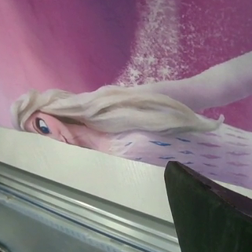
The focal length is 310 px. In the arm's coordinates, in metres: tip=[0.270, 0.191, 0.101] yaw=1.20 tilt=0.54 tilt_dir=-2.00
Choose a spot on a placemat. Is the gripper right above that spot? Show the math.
Placemat: at (89, 18)
Where the gripper would land: (142, 69)
Offset right in the picture ≈ -0.038 m
Offset up in the picture ≈ 0.026 m
Picture right, in the arm's axes = (cos(yaw), sin(yaw)) = (cos(1.20), sin(1.20)) = (0.362, 0.932)
Picture up, in the arm's axes = (-sin(yaw), cos(yaw)) = (-0.932, 0.362)
Move = offset right · picture right + offset up · picture up = -0.038 · (0.362, 0.932) + 0.026 · (-0.932, 0.362) = (-0.038, -0.026) m
Goal = tip + move = (0.270, 0.191) + (-0.038, -0.026) = (0.232, 0.165) m
Distance to move = √((-0.038)² + (-0.026)²) = 0.046 m
Lined up (within 0.02 m)? 0.046 ≥ 0.02, so no
